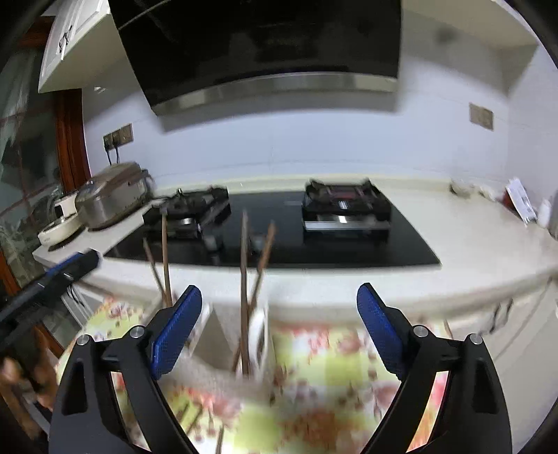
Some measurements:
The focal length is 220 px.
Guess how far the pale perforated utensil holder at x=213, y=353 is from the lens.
0.225 m
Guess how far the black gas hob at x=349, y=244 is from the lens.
0.408 m
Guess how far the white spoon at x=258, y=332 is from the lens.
0.221 m
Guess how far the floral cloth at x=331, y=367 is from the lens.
0.279 m
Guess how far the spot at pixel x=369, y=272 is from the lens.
0.331 m
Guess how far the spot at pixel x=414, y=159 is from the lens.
0.699 m
